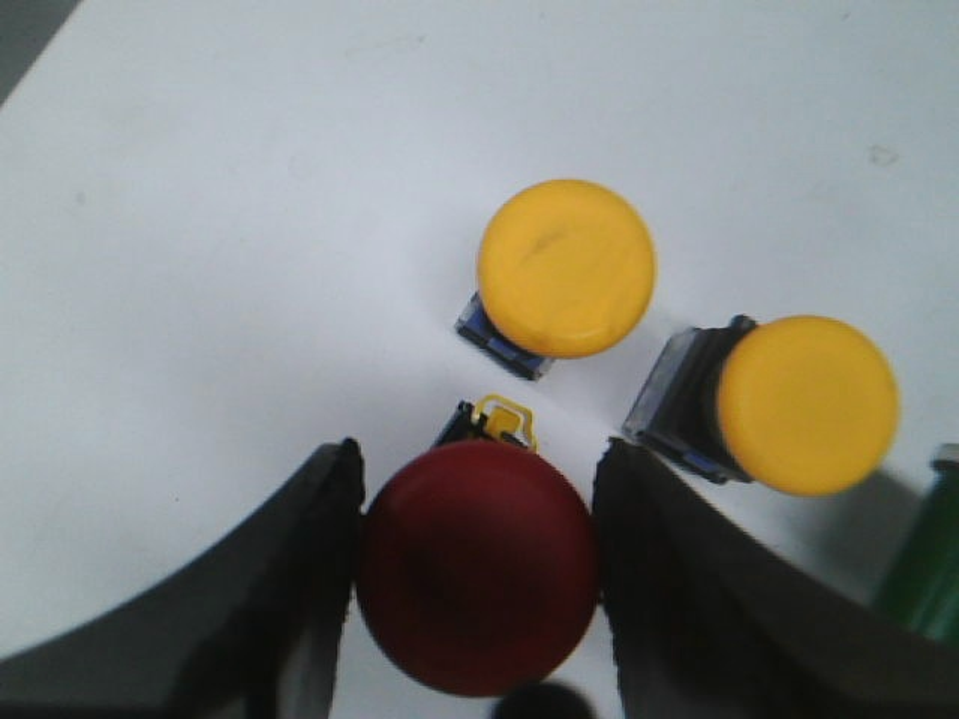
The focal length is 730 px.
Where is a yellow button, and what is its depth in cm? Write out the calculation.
Location: (567, 261)
Edge pixels: (566, 180), (566, 357)
Size in pixels = 357 - 180 = 177 px
Physical size ≈ 3.8 cm
Depth = focal length × physical size / size in pixels = 730 × 3.8 / 177 = 15.7 cm
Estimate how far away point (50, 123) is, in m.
0.226
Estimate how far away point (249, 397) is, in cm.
22.1
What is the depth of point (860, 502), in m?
0.230
